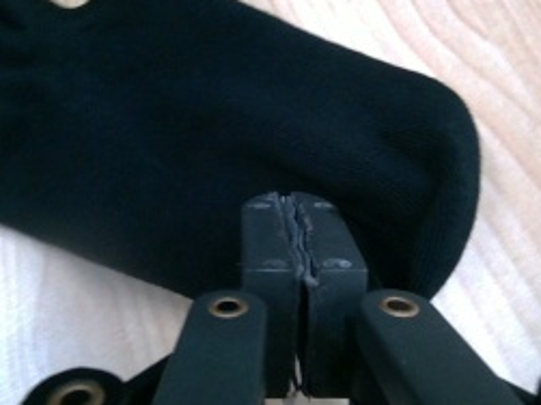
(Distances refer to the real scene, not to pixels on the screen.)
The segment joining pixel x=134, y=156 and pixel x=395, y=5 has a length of nine centimetres.
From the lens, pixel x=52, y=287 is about eleven centimetres away.
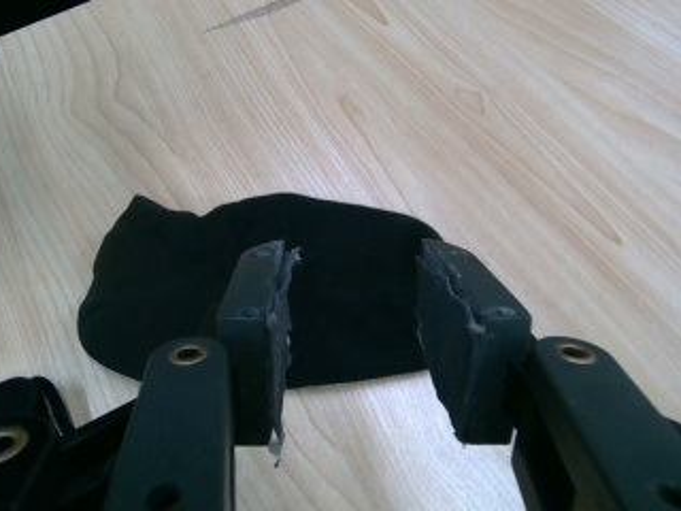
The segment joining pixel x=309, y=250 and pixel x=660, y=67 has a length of twenty-two centimetres.
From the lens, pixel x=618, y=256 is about twenty-one centimetres away.
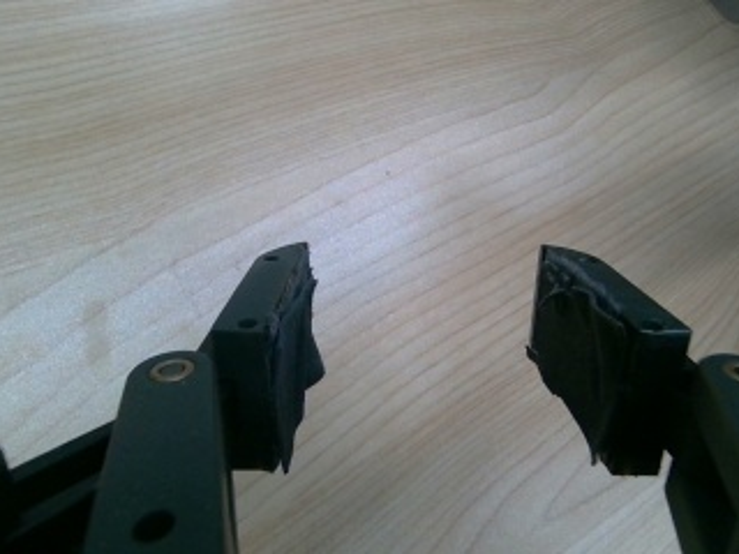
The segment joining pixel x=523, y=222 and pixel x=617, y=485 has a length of nine centimetres.
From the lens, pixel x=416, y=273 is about sixteen centimetres away.
